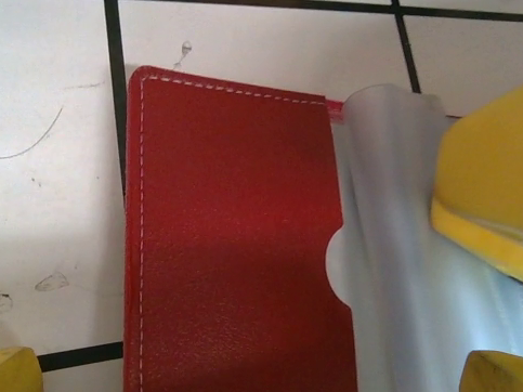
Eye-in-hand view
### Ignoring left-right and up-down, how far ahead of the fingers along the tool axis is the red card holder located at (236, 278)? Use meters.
The red card holder located at (236, 278): 0.018 meters.

